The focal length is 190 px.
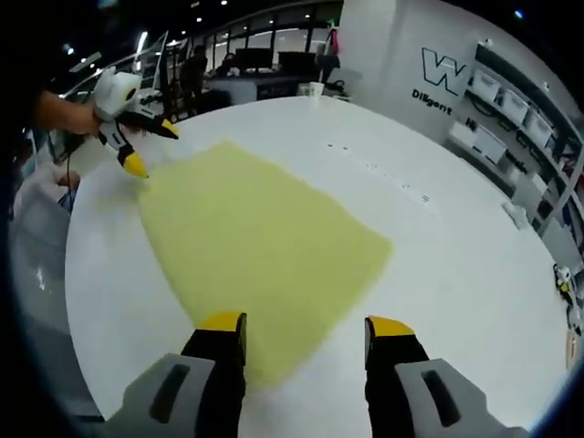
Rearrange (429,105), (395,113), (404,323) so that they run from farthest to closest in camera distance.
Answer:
1. (395,113)
2. (429,105)
3. (404,323)

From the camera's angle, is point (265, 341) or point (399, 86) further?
point (399, 86)

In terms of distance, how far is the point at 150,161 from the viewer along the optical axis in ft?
1.008

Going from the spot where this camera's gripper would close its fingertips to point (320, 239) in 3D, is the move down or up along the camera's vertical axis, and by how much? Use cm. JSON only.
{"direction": "up", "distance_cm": 4.3}

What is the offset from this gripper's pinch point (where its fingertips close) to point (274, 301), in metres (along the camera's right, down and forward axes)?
(-0.037, 0.011, 0.036)

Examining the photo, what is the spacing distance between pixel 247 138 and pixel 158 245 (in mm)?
303

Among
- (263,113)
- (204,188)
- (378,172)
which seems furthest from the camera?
(263,113)

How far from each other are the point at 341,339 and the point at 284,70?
343.4 centimetres

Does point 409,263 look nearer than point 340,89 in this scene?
Yes

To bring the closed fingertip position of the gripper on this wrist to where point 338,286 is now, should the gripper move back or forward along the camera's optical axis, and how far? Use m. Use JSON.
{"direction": "forward", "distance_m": 0.053}

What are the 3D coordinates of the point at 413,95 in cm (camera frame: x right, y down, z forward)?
(133.9, -160.5, 162.7)

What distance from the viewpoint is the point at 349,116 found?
24.28 inches

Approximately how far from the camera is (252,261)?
189 millimetres

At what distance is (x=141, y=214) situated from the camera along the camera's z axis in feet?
0.695

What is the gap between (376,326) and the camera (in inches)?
3.41

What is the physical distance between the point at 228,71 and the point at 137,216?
2.706 m

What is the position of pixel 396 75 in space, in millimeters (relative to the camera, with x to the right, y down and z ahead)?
(1143, -1870, 1588)

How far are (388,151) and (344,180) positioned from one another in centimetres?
23.1

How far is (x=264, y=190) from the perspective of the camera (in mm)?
263

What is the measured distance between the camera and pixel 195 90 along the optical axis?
2426 millimetres

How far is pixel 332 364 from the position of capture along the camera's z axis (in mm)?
134

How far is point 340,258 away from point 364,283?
0.121 ft

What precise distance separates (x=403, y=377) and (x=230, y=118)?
0.641 metres

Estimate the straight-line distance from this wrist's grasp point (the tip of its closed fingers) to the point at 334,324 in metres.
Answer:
0.046

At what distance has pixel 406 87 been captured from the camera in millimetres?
1618

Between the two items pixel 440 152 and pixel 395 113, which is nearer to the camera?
pixel 440 152

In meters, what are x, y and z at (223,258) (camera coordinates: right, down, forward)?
(-0.083, 0.032, 0.188)
